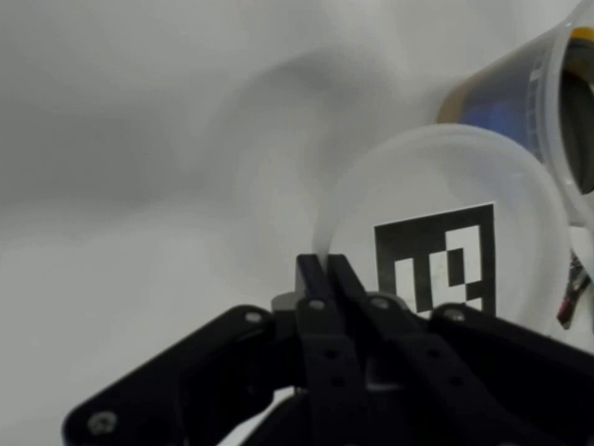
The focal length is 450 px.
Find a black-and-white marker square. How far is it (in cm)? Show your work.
Position in the image: (435, 248)
Edges: (376, 264), (495, 259)
Span in pixels = √((495 − 376)² + (264 − 259)²) = 119 px
Actual span ≈ 5.4 cm
Depth = focal length × actual span / span in pixels = 450 × 5.4 / 119 = 20.4 cm
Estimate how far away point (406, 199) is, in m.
0.192
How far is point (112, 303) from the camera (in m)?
0.195
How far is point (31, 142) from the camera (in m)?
0.184
